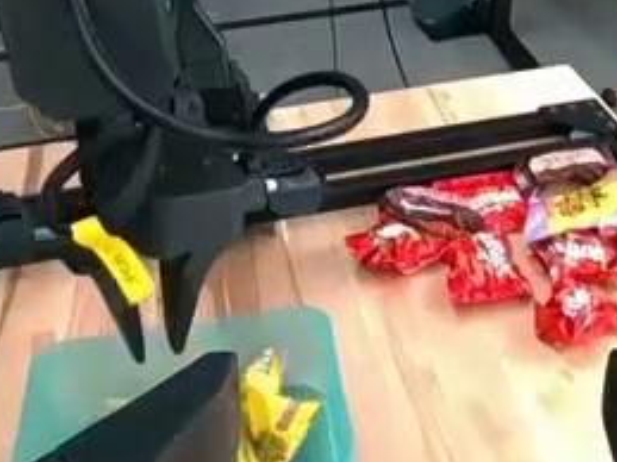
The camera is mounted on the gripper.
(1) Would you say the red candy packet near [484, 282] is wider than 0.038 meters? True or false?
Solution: true
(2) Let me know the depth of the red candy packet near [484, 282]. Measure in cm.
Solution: about 58.5 centimeters
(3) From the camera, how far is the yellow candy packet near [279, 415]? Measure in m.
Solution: about 0.458 meters
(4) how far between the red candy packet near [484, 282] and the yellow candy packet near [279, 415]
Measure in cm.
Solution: about 20.4 centimeters
